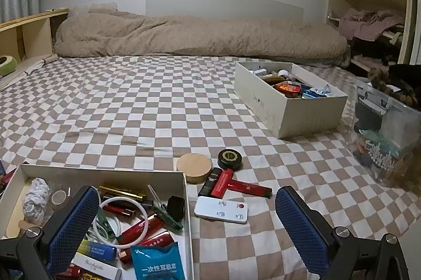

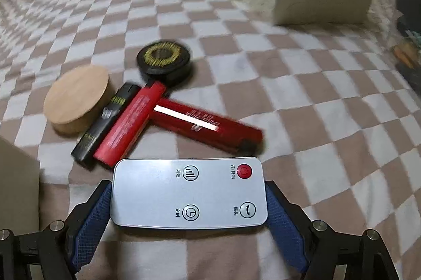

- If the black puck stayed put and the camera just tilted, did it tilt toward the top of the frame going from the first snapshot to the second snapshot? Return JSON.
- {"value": "no"}
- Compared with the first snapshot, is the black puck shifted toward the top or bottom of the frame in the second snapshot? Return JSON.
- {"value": "top"}
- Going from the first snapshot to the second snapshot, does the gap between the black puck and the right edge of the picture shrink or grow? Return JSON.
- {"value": "grow"}
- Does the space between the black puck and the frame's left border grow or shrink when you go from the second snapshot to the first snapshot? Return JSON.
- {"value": "grow"}
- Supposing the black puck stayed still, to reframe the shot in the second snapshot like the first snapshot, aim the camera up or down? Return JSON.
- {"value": "up"}
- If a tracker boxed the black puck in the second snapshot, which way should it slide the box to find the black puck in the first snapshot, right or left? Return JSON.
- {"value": "right"}
